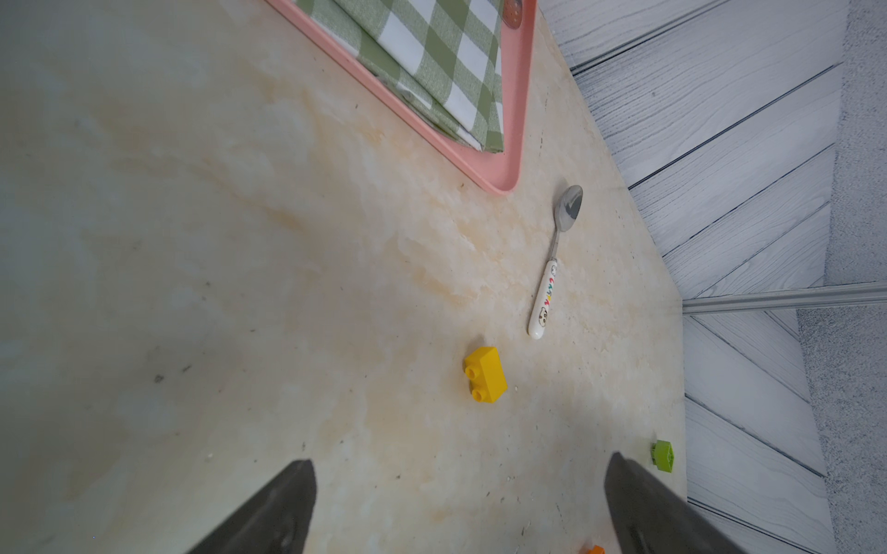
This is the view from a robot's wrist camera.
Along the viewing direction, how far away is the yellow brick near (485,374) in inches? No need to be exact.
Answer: 8
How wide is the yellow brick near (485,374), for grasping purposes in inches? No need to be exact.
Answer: 1
